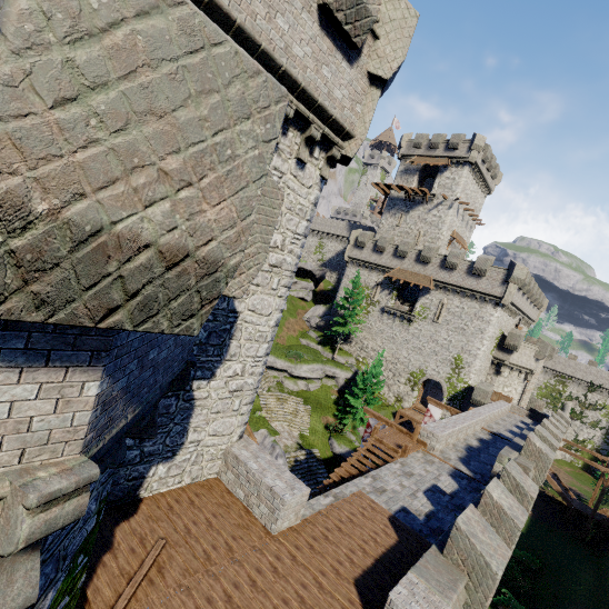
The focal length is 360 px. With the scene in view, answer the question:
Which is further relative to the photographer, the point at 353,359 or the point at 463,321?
the point at 353,359

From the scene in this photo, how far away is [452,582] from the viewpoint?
7.42m

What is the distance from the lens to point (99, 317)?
2.16 meters

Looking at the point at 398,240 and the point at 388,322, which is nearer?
the point at 388,322

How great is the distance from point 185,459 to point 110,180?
915 centimetres

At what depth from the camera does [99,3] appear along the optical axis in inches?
63.3

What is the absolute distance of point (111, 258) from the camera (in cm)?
198

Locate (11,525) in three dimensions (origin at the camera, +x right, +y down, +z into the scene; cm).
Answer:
(-191, 145, 239)

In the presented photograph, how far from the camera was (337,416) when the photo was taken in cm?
3486

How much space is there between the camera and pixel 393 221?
49.5 m

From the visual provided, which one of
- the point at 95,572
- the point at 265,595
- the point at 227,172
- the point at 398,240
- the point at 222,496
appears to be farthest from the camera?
the point at 398,240

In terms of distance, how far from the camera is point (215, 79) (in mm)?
2027

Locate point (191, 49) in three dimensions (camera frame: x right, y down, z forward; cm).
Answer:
(-57, -129, 190)

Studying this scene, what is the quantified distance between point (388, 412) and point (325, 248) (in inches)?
1469

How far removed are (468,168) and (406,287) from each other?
17.3 meters

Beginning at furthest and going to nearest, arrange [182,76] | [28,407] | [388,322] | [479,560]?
[388,322] → [479,560] → [28,407] → [182,76]

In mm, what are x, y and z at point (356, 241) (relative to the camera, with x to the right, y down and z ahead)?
(6814, -8033, 46028)

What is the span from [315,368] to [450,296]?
54.1 ft

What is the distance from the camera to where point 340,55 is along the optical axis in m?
8.69

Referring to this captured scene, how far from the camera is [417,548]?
976 centimetres

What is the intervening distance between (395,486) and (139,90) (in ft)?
46.8

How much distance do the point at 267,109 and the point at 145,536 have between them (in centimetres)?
883

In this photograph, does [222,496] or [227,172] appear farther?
[222,496]
